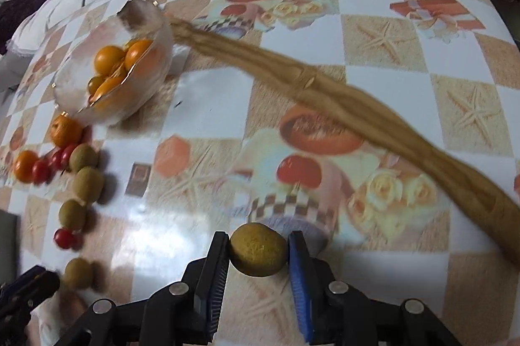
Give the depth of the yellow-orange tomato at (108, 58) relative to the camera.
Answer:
The range from the camera to the yellow-orange tomato at (108, 58) is 19.3 centimetres.
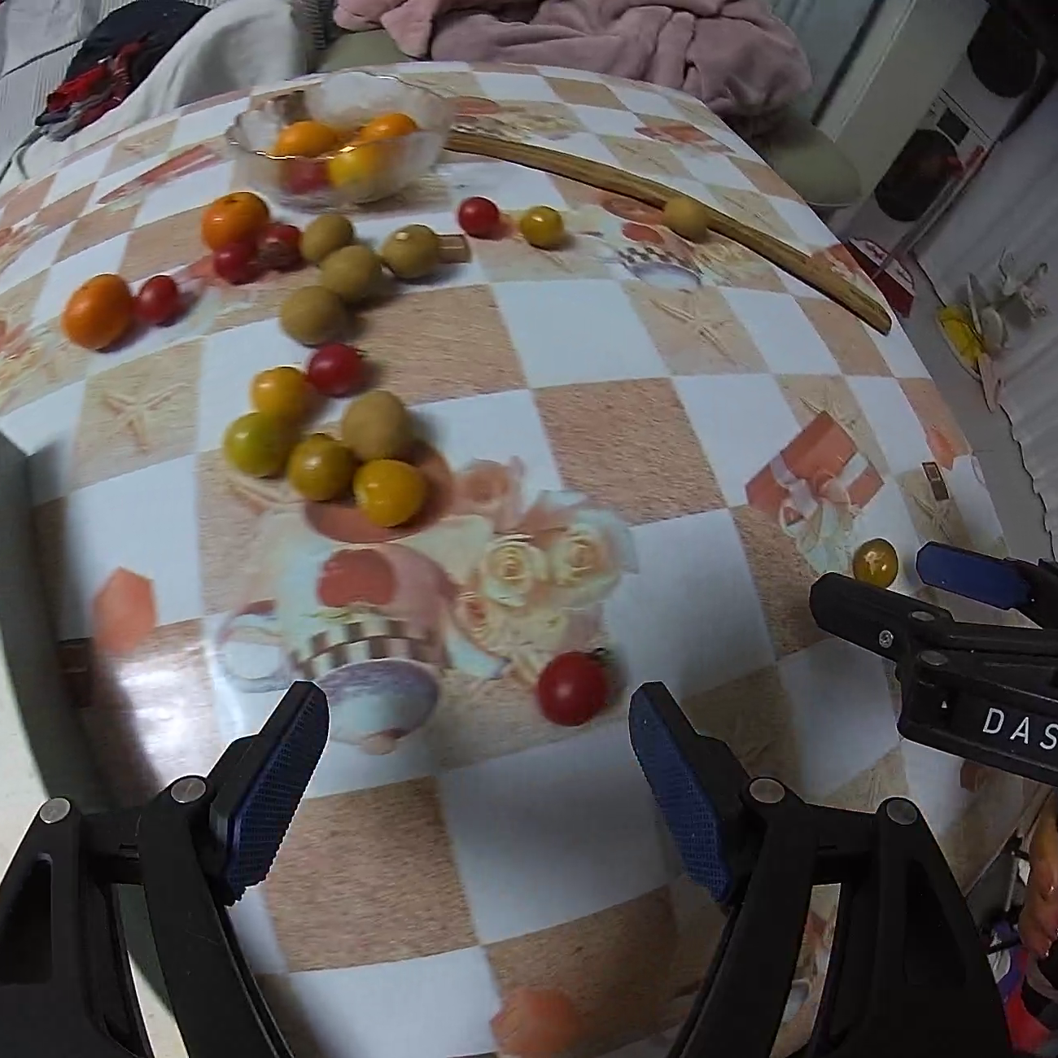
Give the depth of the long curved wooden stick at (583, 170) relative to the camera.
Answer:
The range from the camera to the long curved wooden stick at (583, 170) is 24.0 centimetres.
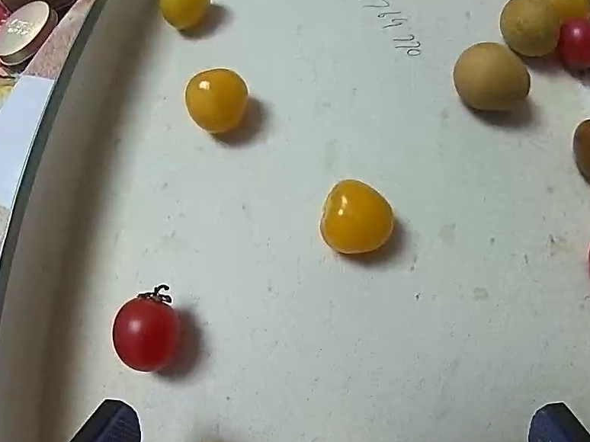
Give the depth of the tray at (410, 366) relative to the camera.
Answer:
The range from the camera to the tray at (410, 366) is 14.0 centimetres.
